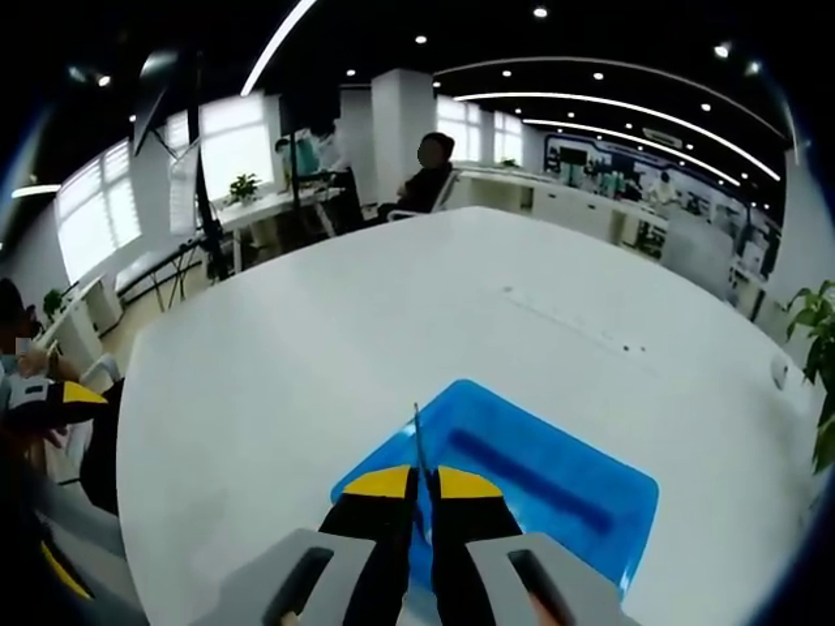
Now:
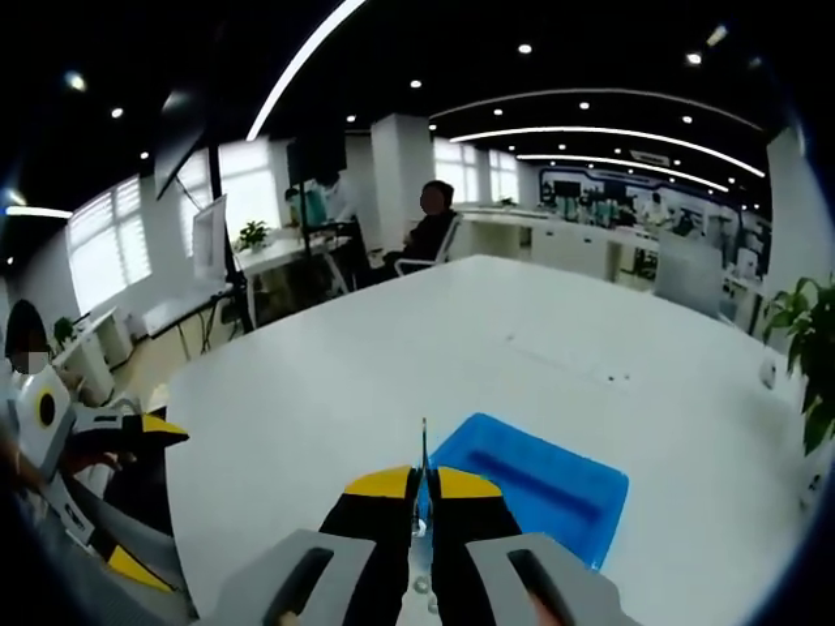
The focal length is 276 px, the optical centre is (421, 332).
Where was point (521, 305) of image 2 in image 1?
[521, 259]
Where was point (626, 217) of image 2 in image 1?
[632, 191]
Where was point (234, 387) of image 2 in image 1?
[196, 342]
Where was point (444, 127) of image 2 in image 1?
[448, 85]
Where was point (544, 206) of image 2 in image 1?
[548, 172]
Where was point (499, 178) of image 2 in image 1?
[503, 139]
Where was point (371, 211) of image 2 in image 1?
[367, 166]
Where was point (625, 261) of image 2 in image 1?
[628, 234]
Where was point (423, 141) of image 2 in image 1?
[426, 97]
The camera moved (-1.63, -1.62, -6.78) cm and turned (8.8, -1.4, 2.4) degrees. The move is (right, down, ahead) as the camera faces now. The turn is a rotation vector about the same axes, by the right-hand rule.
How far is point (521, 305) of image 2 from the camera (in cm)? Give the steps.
In image 1: (521, 259)
Lens distortion: small
With the camera's turn undone = (521, 259) rotated by (-8.8, 1.4, -2.4) degrees = (523, 298)
Shift in y = 298 - 305 = -7 px, too small to triangulate
Depth by eye ≈ 61.0 cm
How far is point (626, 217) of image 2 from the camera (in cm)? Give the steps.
In image 1: (632, 191)
Lens distortion: too large to triangulate
Depth by eye ≈ 335.8 cm
